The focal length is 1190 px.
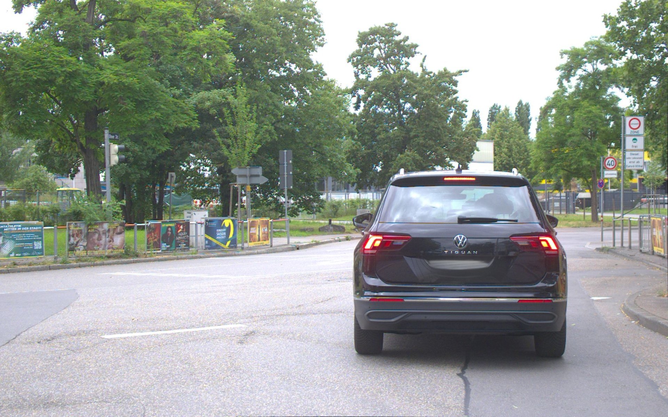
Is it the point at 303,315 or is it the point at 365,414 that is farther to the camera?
the point at 303,315

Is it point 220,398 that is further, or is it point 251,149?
point 251,149

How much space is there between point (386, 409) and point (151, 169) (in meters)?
45.1

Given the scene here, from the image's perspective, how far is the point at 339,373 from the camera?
934 centimetres

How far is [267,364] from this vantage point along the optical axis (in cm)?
982

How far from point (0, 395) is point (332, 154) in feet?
158

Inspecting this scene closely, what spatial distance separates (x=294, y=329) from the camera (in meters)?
12.3

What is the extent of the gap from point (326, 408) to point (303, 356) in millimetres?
2573

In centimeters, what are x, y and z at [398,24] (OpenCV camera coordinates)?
(405, -1084, 7216)

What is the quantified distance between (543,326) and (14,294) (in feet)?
36.0

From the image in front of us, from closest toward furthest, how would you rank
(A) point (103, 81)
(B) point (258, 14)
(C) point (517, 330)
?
1. (C) point (517, 330)
2. (A) point (103, 81)
3. (B) point (258, 14)

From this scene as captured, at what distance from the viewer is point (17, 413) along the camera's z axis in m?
7.98

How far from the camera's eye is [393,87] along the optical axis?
6940cm

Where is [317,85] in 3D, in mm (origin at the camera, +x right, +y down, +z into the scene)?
(-715, -6061, 61243)

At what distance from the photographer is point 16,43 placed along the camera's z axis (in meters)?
35.4

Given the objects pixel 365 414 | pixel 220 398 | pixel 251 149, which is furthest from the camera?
pixel 251 149

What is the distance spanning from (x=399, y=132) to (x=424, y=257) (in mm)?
59304

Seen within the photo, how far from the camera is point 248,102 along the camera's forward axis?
50697mm

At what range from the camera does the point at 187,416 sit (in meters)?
7.63

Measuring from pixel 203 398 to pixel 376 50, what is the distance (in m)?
64.3

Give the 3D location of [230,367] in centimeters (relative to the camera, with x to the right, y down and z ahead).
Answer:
(-82, 132, 965)

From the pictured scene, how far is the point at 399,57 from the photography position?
236 ft

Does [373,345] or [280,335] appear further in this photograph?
[280,335]
